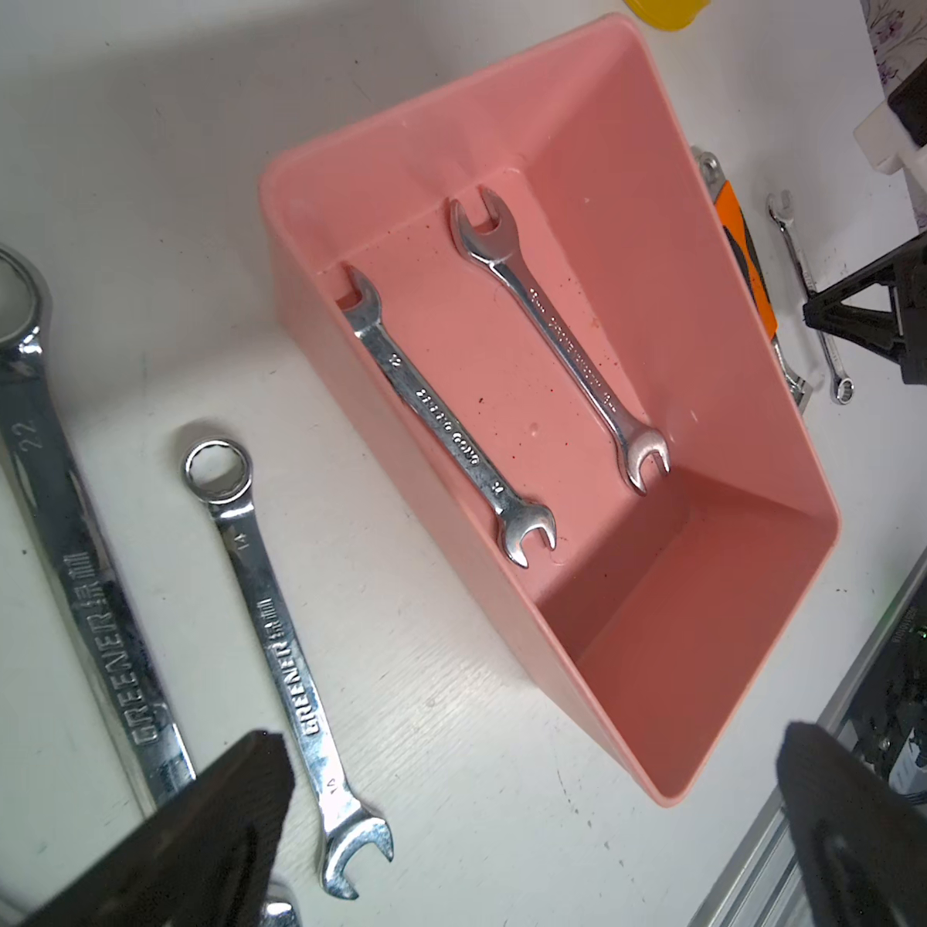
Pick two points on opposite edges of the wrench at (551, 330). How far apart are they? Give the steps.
Physical size ~ 14.0 cm
Opposite edges: (484, 230), (642, 463)
Size in the image = sqrt((642 - 484)**2 + (463 - 230)**2) = 282 px
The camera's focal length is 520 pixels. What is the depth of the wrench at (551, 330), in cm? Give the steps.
Depth = focal length * physical size / size in the image = 520 * 14.0 / 282 = 25.8 cm
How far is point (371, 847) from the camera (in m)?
0.214
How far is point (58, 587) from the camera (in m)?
0.163
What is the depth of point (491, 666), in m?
0.246
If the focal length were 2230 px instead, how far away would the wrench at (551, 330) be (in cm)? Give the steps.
Depth = focal length * physical size / size in the image = 2230 * 14.0 / 282 = 110.7 cm
